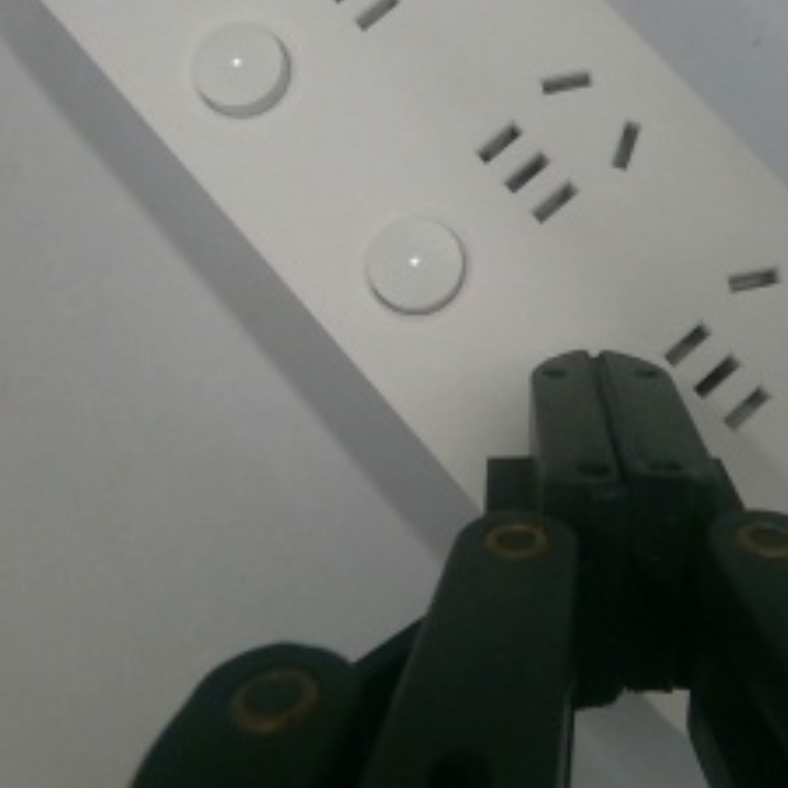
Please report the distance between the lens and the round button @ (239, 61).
12 cm from the camera.
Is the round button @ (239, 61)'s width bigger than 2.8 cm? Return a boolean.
false
